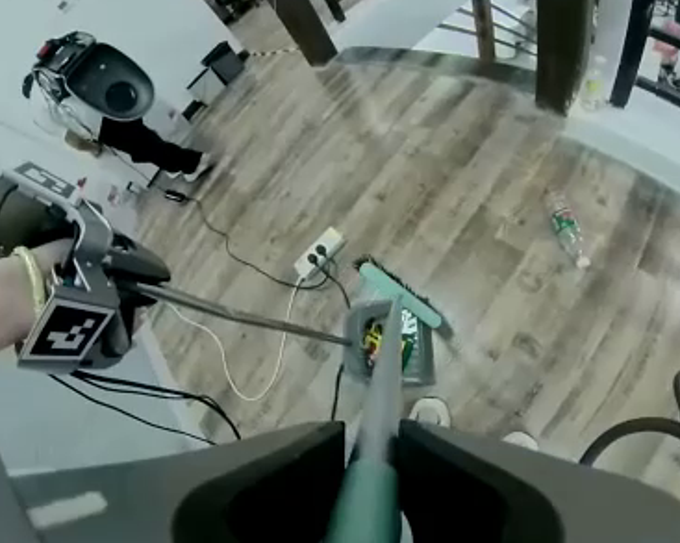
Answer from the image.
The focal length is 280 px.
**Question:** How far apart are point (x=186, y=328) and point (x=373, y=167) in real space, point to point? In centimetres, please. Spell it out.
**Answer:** One hundred eighteen centimetres

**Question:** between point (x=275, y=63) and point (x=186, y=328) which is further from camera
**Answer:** Point (x=275, y=63)

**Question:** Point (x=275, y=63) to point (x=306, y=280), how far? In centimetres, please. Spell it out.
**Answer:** Two hundred five centimetres

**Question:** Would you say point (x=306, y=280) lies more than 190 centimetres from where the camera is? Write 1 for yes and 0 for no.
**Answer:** 0

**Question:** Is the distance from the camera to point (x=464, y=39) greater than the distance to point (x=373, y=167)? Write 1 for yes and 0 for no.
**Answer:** 1

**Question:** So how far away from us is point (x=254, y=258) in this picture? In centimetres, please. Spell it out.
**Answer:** One hundred twenty-six centimetres

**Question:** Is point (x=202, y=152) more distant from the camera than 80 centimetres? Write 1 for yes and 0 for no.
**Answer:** 1

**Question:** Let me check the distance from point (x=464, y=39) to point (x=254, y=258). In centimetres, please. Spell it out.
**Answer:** Three hundred twelve centimetres

